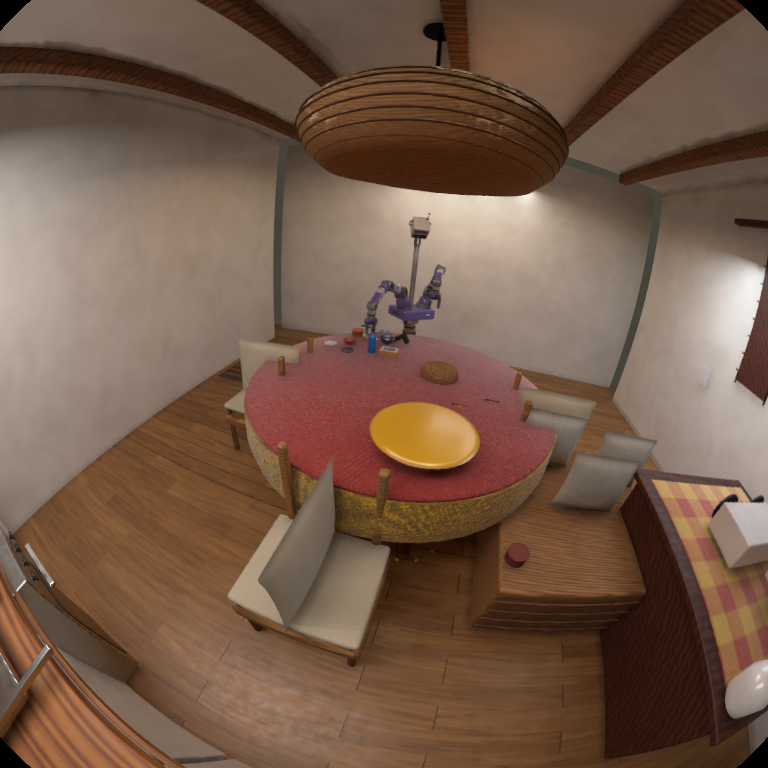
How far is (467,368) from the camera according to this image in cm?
221.5

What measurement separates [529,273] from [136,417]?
4829 mm

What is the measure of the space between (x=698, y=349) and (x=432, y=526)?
10.109 feet

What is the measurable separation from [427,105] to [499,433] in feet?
4.815

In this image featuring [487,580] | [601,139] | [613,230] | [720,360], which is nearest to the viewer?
[487,580]

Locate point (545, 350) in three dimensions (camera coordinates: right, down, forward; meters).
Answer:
(2.325, -0.482, 4.104)

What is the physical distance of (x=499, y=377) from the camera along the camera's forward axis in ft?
6.983

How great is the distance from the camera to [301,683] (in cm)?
90.4

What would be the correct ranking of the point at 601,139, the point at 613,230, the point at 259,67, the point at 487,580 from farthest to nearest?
the point at 613,230
the point at 601,139
the point at 259,67
the point at 487,580

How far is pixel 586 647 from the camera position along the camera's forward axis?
3.290ft

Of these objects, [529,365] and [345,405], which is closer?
[345,405]

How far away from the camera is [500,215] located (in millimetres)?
3491

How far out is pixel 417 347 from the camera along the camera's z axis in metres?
2.502

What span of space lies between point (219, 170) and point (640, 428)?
557.4 cm

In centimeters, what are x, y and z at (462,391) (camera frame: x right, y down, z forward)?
(48.2, 4.6, 188.9)

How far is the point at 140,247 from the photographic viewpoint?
6.376 feet

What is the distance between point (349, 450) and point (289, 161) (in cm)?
454.9

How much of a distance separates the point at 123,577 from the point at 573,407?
290.1 centimetres

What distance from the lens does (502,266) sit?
378.3 centimetres

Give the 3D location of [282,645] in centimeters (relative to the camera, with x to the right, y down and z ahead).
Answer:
(-47.7, 122.8, 106.3)

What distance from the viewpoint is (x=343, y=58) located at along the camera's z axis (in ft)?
4.328

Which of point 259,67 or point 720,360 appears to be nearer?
point 259,67

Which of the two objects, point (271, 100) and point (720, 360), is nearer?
point (720, 360)
